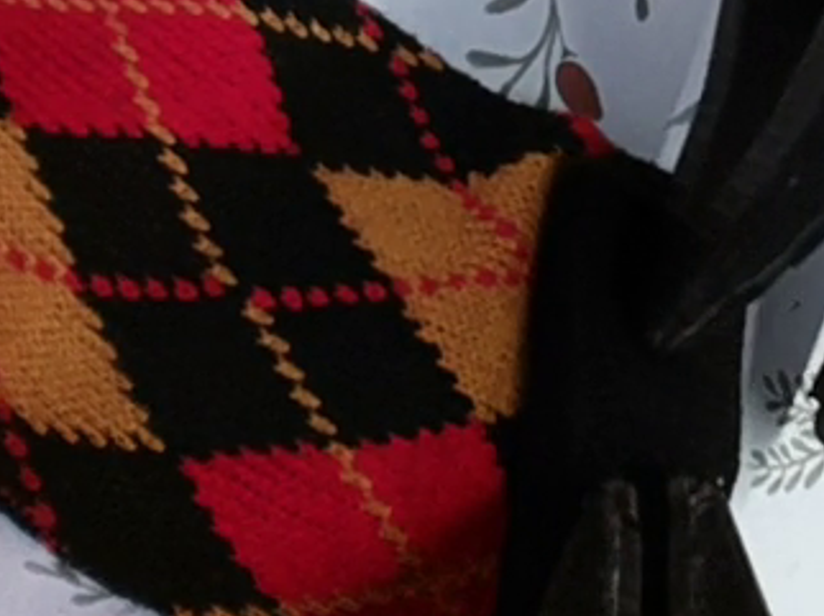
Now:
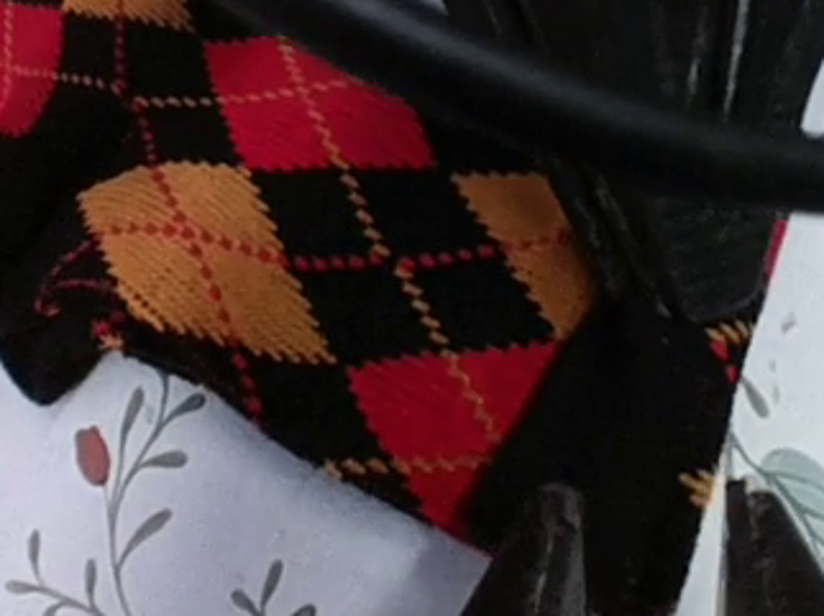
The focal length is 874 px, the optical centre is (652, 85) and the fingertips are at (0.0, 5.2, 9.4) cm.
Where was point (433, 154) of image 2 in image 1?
[293, 134]
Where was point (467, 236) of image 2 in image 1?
[345, 265]
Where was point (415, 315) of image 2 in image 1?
[283, 386]
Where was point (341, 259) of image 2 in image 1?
[162, 283]
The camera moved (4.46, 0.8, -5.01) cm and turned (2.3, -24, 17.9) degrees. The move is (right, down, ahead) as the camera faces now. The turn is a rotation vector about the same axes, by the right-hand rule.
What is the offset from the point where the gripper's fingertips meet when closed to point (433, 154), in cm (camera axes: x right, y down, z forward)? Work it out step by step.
Same point in image 1: (293, 134)
Lens distortion: large, but it has little effect on this depth
Corrected for the turn = (293, 134) rotated by (-2.3, 24, -17.9) degrees = (706, 211)
Disparity in x = 706 - 433 = 273 px
Pixels from centre = 706 - 652 = 54 px
Depth = (focal length * move right - pixels from centre * move ahead) / disparity = (874 * 4.46 - 54 * (-5.01)) / 273 = (3898.04 - (-270.54)) / 273 = 4168.58 / 273 = 15.3 cm
Right of the camera = (x - centre x) * depth / focal length = (433 - 652) * 15.3 / 874 = -3.8 cm
Down from the camera = (y - centre y) * depth / focal length = (154 - 85) * 15.3 / 874 = 1.2 cm
Offset = (right, down, depth) - fingertips = (-3.8, 1.2, 15.3) - (0.0, 5.2, 9.4) = (-3.8, -4.0, 5.9) cm
If I closed now, would that point be between the fingertips? no
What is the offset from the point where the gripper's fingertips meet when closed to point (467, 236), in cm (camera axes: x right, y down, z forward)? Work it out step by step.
Same point in image 1: (345, 265)
Lens distortion: large, but it has little effect on this depth
Corrected for the turn = (345, 265) rotated by (-2.3, 24, -17.9) degrees = (789, 321)
Disparity in x = 789 - 467 = 322 px
Pixels from centre = 789 - 652 = 137 px
Depth = (focal length * move right - pixels from centre * move ahead) / disparity = (874 * 4.46 - 137 * (-5.01)) / 322 = (3898.04 - (-686.37)) / 322 = 4584.41 / 322 = 14.2 cm
Right of the camera = (x - centre x) * depth / focal length = (467 - 652) * 14.2 / 874 = -3.0 cm
Down from the camera = (y - centre y) * depth / focal length = (236 - 85) * 14.2 / 874 = 2.5 cm
Offset = (right, down, depth) - fingertips = (-3.0, 2.5, 14.2) - (0.0, 5.2, 9.4) = (-3.0, -2.7, 4.8) cm
If I closed now, would that point be between the fingertips? no
